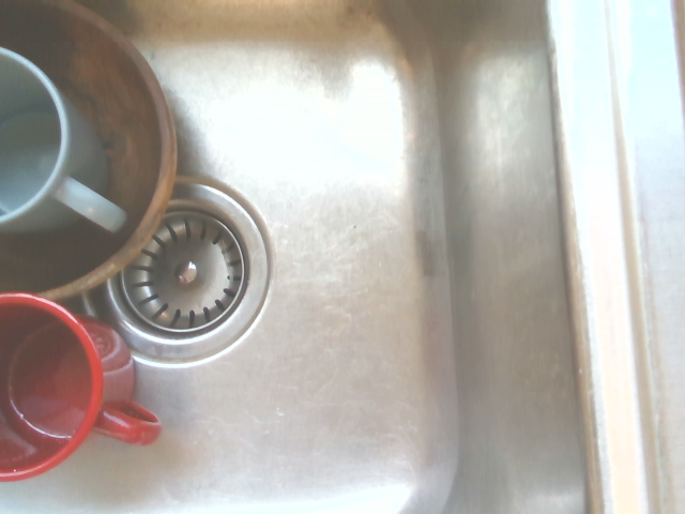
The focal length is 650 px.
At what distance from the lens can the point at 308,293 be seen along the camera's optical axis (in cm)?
40.5

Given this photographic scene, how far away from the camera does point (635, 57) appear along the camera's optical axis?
8.35 inches

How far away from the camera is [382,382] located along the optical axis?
40.0 centimetres

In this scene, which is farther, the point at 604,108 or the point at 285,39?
the point at 285,39

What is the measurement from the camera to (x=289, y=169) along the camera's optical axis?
0.41 meters

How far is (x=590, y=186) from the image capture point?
21.1 centimetres

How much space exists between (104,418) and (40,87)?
7.09 inches

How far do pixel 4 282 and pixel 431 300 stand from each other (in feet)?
0.83

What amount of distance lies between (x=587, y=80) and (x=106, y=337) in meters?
0.28

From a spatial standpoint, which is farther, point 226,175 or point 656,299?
point 226,175

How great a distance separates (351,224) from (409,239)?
0.04 metres

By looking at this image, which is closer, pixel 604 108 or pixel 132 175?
pixel 604 108

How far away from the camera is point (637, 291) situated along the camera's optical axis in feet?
0.68

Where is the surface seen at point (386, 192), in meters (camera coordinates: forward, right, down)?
(0.410, 0.027, -0.037)

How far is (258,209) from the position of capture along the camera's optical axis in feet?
1.34

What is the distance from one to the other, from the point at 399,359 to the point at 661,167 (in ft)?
0.73

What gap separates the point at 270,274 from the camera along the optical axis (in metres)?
0.41

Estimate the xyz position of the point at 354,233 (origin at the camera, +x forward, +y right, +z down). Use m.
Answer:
(0.408, 0.007, -0.011)

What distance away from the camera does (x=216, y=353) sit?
0.40 meters

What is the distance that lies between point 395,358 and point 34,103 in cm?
26.0

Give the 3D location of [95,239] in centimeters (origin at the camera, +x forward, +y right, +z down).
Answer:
(39.1, -14.9, -0.7)
